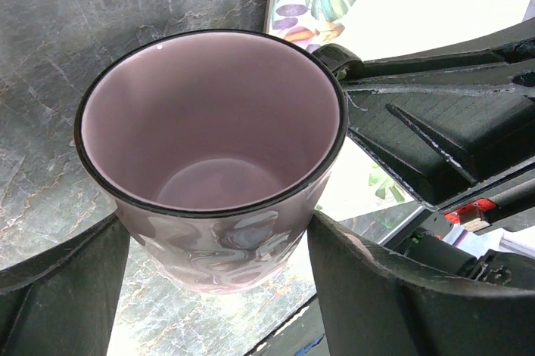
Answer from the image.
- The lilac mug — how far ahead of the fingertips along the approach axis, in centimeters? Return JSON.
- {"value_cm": 3.1}
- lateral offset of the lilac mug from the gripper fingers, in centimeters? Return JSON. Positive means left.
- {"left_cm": 0.3}
